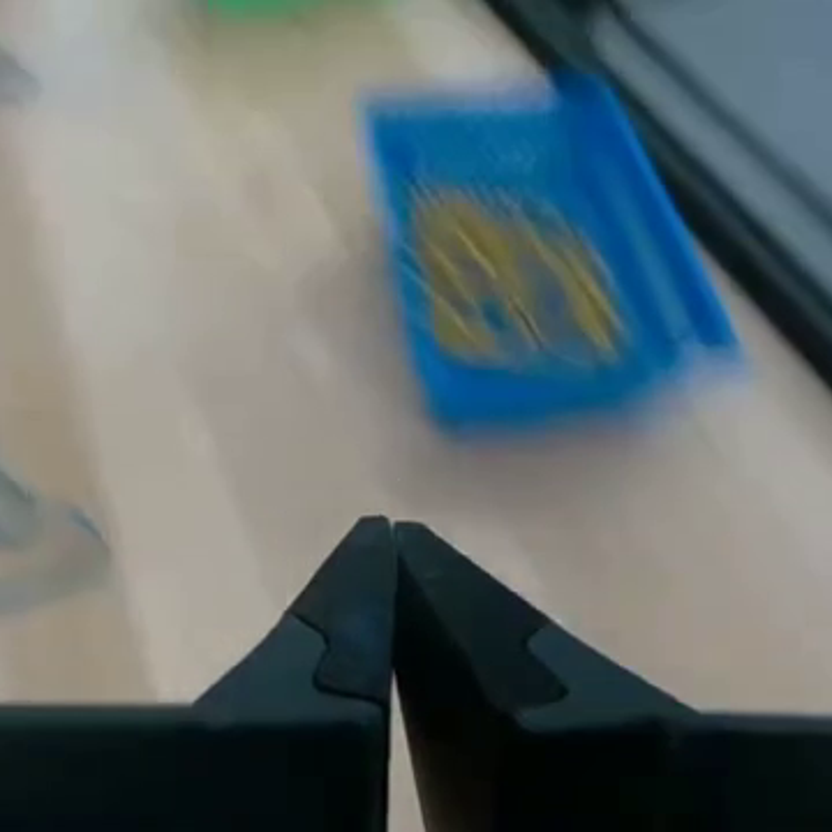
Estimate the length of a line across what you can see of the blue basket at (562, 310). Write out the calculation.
Physical span ≈ 11.5 cm
Edge pixels: (393, 272), (677, 219)
Span in the image = √((677 - 393)² + (272 - 219)²) = 289 px
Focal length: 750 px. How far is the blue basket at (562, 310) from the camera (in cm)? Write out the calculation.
Depth = focal length × physical span / span in the image = 750 × 11.5 / 289 = 29.8 cm
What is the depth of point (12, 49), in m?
0.45
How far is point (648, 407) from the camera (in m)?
0.31
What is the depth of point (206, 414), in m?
0.31
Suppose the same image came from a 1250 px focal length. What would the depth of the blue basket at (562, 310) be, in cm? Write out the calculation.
Depth = focal length × physical span / span in the image = 1250 × 11.5 / 289 = 49.7 cm
